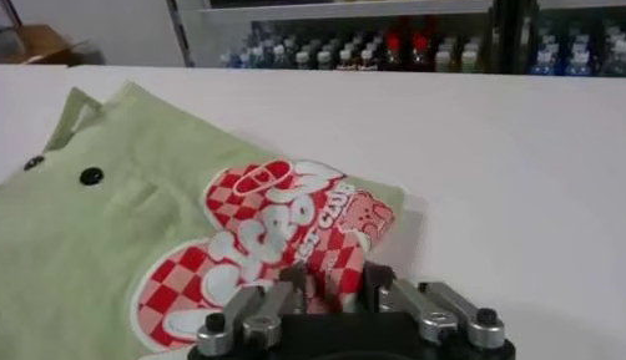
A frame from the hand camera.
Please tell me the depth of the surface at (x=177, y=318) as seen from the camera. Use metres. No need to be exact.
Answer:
0.22 m
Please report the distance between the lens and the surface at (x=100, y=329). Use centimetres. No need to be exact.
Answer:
22 cm
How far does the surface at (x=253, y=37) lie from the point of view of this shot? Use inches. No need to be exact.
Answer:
59 in
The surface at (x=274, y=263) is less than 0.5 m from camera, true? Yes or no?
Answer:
Yes
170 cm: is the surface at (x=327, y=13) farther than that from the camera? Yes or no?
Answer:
No
